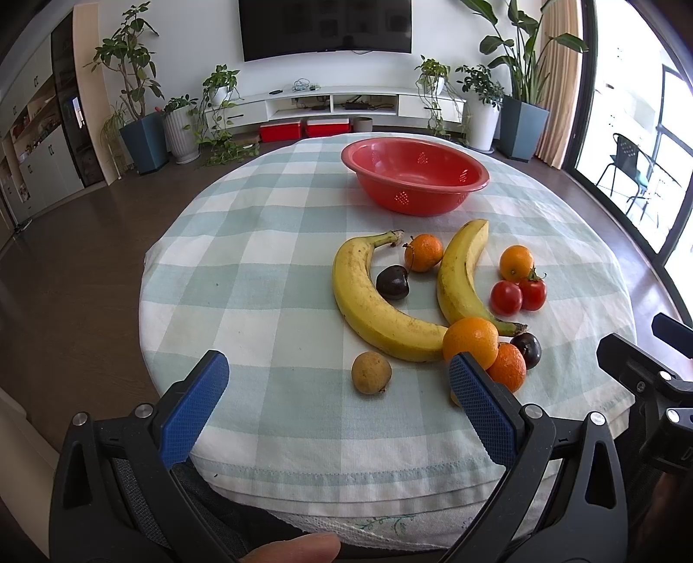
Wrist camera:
More than 50 cm between the camera and the spot at column 181, row 271?
no
Distance of the spot at column 408, row 267 from the lens (cm)? Number only.
25.8
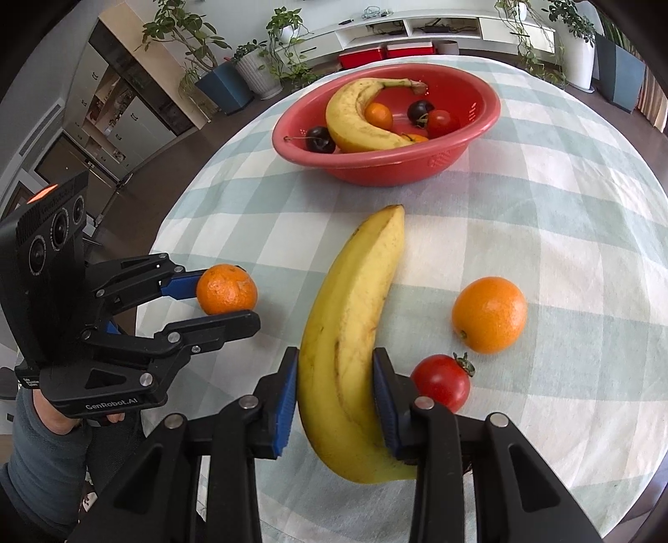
More than 20 cm between the camera and the spot at column 392, row 447?
no
Distance of the spot at column 406, row 493 from the lens (cm)? Number only.
9.9
